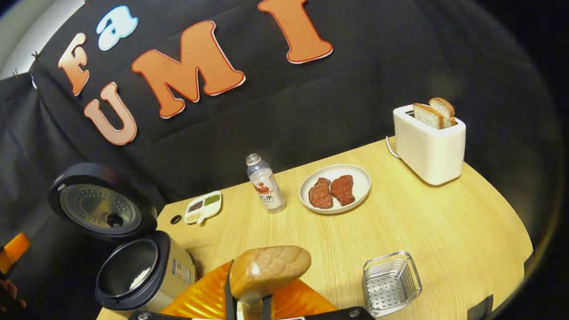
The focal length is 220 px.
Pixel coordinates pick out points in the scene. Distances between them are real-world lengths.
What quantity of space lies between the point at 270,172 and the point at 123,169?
30.81 inches

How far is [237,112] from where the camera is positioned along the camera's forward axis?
700 millimetres

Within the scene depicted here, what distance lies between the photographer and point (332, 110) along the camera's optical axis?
71.0cm

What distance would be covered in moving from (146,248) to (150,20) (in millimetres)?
841

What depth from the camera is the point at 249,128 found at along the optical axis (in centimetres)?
73.1

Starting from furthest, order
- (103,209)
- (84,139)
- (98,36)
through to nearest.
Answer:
(84,139)
(98,36)
(103,209)

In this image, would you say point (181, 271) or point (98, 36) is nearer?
point (181, 271)

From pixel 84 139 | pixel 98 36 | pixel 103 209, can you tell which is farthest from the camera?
pixel 84 139

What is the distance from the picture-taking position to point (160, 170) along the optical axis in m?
0.809

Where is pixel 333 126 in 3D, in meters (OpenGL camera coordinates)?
(0.181, 0.135, -0.739)

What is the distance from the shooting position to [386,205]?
45.4 centimetres

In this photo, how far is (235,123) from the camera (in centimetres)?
72.0

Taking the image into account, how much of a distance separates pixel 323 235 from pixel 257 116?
488 mm

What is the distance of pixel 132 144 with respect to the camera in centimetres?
73.5

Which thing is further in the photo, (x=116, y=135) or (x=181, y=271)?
(x=116, y=135)

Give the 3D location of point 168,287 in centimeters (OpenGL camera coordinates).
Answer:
(-18.5, -25.0, -25.5)

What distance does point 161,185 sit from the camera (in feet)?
2.786

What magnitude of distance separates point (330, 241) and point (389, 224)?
0.453 feet

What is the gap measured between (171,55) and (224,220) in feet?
2.180

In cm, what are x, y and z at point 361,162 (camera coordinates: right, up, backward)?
(25.6, -0.9, -65.8)

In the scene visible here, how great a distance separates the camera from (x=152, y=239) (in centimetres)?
35.7

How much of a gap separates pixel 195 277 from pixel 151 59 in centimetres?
79.2

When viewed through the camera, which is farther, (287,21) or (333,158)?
(333,158)
